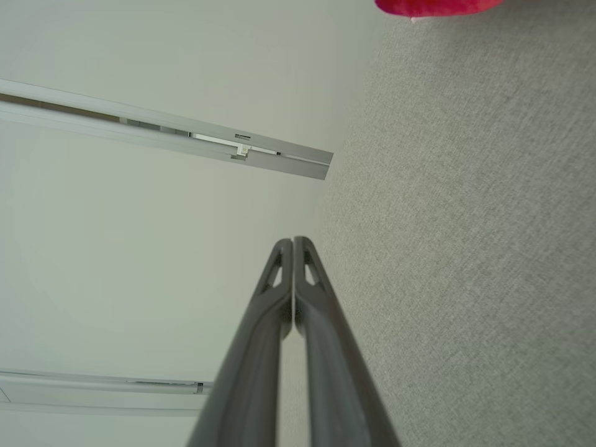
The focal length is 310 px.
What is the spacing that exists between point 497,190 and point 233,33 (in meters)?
0.600

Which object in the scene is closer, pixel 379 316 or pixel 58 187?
pixel 379 316

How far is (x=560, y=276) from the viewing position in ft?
0.431

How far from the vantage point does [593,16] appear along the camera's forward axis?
129 millimetres

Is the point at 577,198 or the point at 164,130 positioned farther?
the point at 164,130

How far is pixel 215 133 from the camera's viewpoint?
691 millimetres

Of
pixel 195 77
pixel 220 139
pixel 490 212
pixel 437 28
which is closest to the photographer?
pixel 490 212

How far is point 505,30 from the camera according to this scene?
0.172 metres

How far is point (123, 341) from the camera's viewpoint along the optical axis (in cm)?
101.7

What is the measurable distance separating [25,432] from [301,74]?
1547mm

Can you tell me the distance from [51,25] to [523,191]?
780 mm

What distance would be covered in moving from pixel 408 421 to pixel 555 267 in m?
0.133

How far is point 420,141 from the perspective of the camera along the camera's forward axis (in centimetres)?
23.0

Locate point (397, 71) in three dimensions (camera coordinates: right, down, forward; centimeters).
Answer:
(9.1, -13.9, 28.3)

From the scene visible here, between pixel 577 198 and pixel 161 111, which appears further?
pixel 161 111

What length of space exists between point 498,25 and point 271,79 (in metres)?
0.530

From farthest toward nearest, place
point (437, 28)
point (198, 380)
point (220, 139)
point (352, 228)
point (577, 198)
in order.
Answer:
point (198, 380), point (220, 139), point (352, 228), point (437, 28), point (577, 198)

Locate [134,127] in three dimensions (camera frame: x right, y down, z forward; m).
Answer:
(-0.360, -0.212, 0.656)

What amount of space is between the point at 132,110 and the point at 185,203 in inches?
9.71

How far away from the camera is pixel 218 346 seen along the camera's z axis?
43.20 inches

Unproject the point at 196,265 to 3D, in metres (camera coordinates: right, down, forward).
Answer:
(-0.296, 0.123, 0.888)

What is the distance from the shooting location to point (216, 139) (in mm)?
700

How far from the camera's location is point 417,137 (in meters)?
0.234
